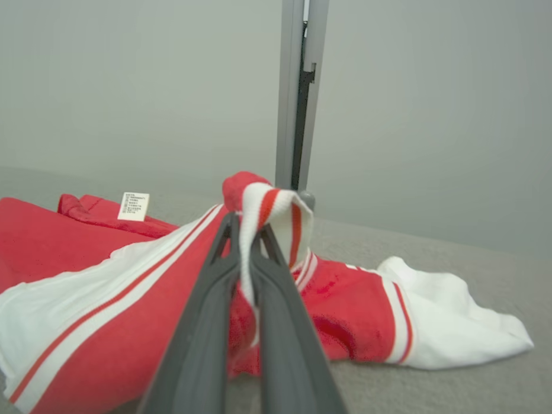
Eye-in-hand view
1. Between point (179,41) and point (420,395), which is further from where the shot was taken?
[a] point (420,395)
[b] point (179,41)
b
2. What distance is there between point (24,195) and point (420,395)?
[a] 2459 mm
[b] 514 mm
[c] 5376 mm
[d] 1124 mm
b
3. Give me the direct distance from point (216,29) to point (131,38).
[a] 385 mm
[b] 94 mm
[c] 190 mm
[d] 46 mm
c
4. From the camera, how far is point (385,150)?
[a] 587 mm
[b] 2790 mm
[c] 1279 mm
a
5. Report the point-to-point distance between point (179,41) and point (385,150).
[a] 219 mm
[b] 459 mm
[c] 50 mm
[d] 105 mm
b
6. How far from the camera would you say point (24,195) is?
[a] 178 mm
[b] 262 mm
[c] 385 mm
c
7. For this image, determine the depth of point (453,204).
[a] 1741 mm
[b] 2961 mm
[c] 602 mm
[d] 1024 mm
c
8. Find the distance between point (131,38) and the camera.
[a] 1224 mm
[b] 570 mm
b
